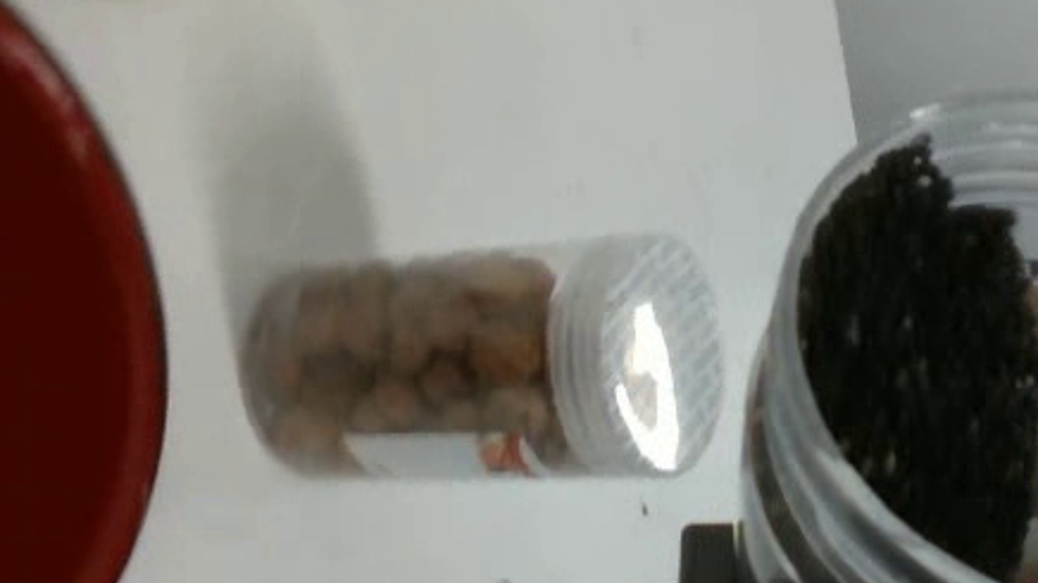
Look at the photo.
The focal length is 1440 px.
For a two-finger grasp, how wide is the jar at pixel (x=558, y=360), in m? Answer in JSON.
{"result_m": 0.059}

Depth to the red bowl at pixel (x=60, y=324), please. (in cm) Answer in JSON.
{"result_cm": 30.0}

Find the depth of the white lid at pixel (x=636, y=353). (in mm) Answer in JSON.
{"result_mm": 361}

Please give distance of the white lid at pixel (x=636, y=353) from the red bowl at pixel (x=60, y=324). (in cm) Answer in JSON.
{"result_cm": 13.0}

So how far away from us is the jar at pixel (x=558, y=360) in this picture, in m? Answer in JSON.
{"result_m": 0.356}

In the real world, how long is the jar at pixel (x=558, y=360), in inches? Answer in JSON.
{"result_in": 5.2}

